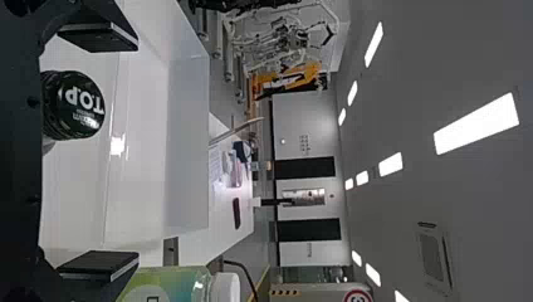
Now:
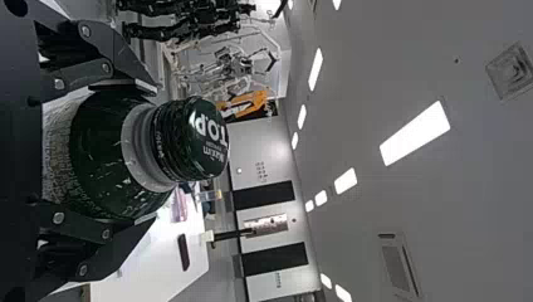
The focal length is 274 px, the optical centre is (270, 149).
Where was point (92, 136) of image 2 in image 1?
moved
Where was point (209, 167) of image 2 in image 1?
moved
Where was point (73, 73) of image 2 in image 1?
moved
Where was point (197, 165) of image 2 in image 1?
moved
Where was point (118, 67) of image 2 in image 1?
moved
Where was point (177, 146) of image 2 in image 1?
moved
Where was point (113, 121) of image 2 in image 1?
moved
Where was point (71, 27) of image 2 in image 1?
moved
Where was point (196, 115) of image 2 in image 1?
moved
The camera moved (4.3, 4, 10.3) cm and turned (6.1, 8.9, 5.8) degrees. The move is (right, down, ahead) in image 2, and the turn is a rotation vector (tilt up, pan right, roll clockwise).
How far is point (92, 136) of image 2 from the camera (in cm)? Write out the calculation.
Match in image 1: it moved, so can't triangulate
Estimated depth ≈ 12.1 cm
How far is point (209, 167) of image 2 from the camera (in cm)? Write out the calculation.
Match in image 1: it moved, so can't triangulate
Estimated depth ≈ 14.1 cm
